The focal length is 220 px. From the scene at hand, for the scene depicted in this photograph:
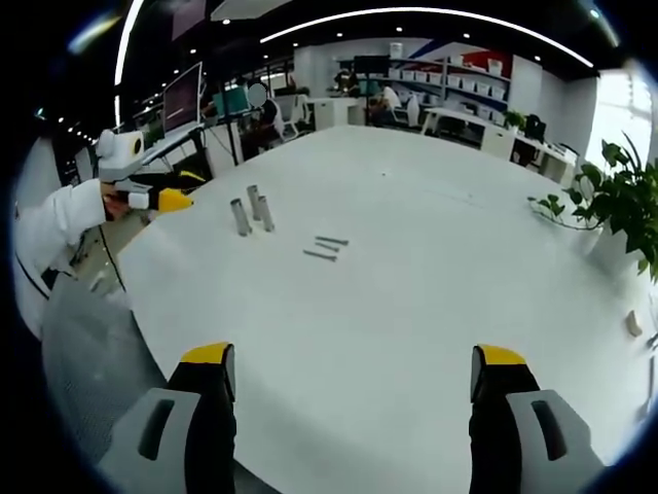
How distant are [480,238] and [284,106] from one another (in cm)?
281.6

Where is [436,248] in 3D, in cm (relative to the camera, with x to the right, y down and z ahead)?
(14.5, -0.4, 31.4)

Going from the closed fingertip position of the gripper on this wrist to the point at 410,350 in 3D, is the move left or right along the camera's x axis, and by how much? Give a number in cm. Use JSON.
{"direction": "right", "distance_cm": 6.7}

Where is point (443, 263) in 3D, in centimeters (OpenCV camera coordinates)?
(14.6, 1.8, 29.0)

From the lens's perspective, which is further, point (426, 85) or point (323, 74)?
point (323, 74)

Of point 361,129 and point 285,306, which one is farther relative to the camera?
point 361,129

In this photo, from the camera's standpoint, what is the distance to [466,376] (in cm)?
17.1

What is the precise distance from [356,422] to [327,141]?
2.834ft

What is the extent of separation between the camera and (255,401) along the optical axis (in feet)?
0.53

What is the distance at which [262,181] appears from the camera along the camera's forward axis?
515 mm

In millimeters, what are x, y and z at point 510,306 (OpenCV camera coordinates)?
(229, 75, 225)

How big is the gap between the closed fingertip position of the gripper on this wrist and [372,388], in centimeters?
8.8

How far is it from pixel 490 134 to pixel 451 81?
9.035 feet

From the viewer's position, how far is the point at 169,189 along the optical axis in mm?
203

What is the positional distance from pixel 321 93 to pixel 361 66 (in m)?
2.26

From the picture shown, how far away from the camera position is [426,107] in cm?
402.6

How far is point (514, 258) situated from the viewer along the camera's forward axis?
0.946 ft

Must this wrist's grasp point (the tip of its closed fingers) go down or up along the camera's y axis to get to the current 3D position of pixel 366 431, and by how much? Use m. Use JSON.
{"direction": "down", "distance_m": 0.098}

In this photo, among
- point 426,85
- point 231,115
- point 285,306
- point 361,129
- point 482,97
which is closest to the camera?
point 285,306

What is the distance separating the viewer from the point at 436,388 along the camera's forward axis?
0.551ft

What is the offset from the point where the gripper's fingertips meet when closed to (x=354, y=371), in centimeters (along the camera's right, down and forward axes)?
(0.8, 5.5, 6.4)

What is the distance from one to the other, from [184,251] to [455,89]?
5.46 metres

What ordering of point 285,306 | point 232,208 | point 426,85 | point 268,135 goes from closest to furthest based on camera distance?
point 285,306 → point 232,208 → point 268,135 → point 426,85

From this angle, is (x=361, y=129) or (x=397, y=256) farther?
(x=361, y=129)

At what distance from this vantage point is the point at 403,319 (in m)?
0.23

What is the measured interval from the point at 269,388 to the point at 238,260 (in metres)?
0.20

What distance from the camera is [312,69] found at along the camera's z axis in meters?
4.17
